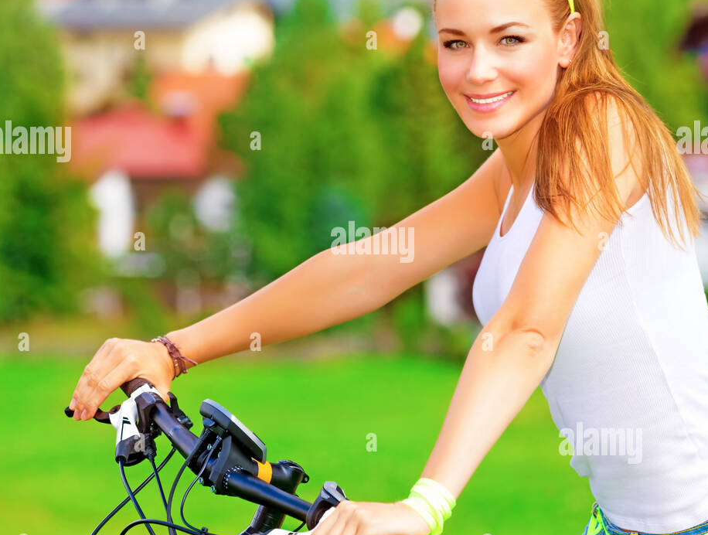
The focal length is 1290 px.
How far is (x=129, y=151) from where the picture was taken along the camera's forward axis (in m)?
41.3

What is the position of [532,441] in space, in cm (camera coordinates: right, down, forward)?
(428, 417, 3075)

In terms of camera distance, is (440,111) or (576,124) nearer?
(576,124)

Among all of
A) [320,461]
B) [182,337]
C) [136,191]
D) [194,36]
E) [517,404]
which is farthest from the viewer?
[194,36]

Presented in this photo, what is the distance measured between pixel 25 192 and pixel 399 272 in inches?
1251

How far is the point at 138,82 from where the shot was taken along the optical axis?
45.7 metres

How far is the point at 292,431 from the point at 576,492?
297 inches

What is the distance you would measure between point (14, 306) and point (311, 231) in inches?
314

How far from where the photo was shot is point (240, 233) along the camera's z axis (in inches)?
1328

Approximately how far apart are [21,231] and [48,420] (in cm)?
494

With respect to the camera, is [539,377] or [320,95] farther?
[320,95]

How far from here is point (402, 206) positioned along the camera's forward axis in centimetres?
3394

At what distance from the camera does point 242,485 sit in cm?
205

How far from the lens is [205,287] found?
34.2 meters

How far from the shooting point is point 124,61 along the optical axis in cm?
4964

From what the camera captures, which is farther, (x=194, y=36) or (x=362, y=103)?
(x=194, y=36)

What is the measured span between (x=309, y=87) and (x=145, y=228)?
20.4 ft

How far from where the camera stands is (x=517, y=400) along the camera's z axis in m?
2.04

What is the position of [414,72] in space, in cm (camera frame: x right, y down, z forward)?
(155, -498, 3293)

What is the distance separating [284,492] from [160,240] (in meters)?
32.9

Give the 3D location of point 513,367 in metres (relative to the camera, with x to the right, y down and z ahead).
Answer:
(0.25, 0.16, 2.04)

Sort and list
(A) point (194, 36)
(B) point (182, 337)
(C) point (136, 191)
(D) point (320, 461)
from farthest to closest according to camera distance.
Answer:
(A) point (194, 36) → (C) point (136, 191) → (D) point (320, 461) → (B) point (182, 337)

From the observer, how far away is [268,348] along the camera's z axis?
37.2m
